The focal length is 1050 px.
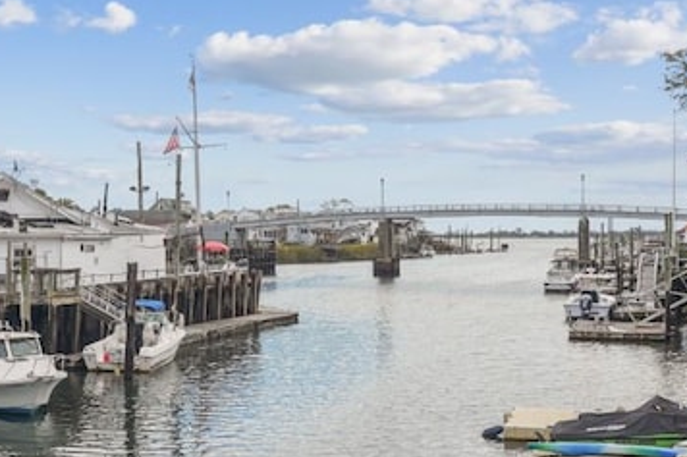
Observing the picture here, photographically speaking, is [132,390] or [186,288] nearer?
[132,390]

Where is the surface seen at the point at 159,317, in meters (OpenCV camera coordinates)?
(-7.72, 3.72, 43.37)

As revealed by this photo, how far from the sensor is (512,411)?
1136 inches

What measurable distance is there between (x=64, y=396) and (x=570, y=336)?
94.9 ft

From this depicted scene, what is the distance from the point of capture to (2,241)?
48193mm

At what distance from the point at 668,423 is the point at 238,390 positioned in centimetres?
1606

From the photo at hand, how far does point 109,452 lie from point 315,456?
5048 mm

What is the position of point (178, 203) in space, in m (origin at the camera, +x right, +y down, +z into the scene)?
(-9.51, -1.44, 59.82)

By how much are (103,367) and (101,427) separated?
10.3m

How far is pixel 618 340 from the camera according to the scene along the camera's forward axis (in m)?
53.1

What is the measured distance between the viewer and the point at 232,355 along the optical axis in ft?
152

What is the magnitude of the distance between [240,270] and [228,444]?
129ft

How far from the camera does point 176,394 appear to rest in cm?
3466

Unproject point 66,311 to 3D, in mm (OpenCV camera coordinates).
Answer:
(-11055, 3320, 41073)

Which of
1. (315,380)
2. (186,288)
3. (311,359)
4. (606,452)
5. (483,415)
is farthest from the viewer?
(186,288)

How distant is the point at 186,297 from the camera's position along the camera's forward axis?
5563cm

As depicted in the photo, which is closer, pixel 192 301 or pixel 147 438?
pixel 147 438

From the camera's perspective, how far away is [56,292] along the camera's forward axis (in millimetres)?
40067

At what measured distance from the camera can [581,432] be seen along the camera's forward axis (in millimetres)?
24154

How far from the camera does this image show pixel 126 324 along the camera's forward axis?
3811 centimetres

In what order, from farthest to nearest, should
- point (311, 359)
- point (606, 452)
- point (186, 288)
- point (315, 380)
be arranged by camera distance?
point (186, 288), point (311, 359), point (315, 380), point (606, 452)

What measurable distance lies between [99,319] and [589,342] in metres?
24.9

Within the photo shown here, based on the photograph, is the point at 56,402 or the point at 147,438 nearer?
the point at 147,438
